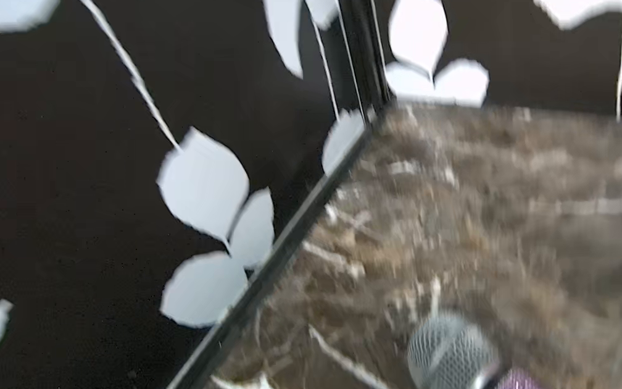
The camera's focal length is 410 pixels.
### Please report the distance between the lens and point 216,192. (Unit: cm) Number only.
37.7

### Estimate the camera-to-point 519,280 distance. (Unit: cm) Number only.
28.6

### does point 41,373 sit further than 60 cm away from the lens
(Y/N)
N

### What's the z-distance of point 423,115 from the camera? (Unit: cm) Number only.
47.0

